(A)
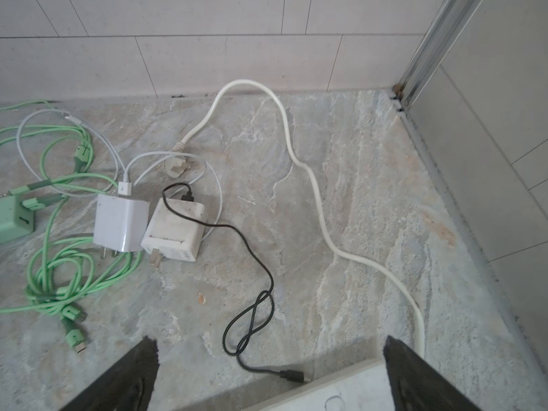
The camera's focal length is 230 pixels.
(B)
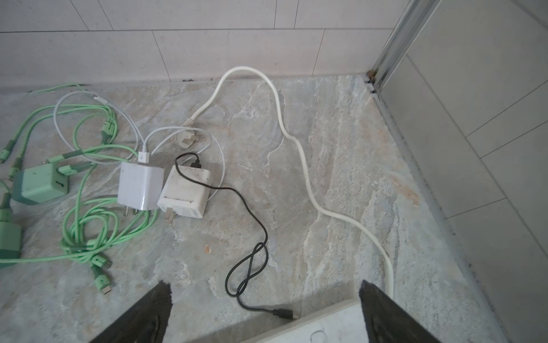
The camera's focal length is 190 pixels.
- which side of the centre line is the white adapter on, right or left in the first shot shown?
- Left.
